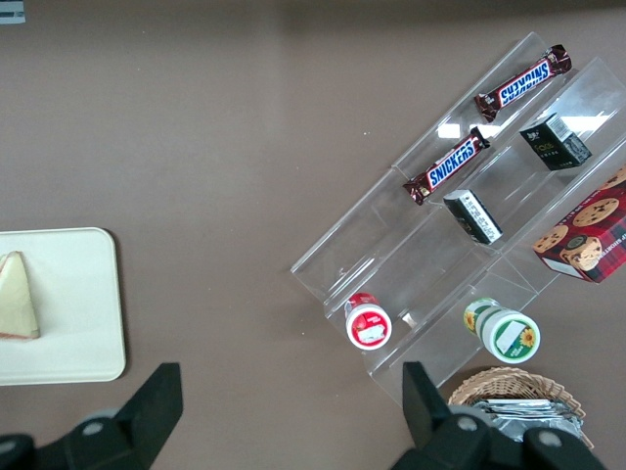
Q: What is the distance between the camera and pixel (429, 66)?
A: 59.6 cm.
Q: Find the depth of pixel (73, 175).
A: 61.0 cm.
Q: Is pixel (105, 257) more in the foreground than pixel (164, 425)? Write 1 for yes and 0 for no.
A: 0
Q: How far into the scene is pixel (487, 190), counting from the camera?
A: 60.4 cm.
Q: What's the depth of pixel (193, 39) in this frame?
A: 58.9 cm.
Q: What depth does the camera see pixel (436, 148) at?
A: 60.5 cm.
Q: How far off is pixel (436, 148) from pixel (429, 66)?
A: 12.4 cm.
